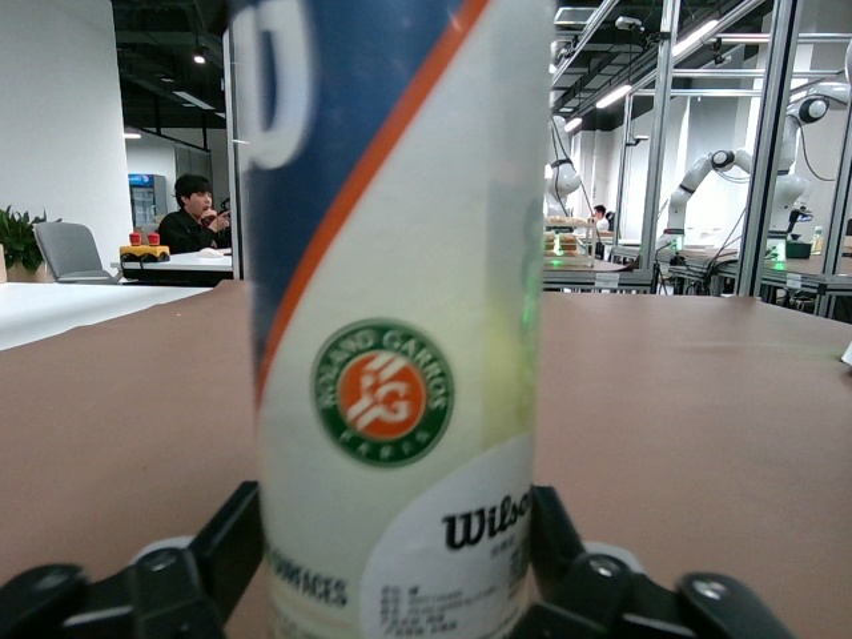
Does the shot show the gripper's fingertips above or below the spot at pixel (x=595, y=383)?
below
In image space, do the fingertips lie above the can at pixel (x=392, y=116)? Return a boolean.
false
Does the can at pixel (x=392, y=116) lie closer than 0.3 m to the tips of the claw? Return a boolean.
true
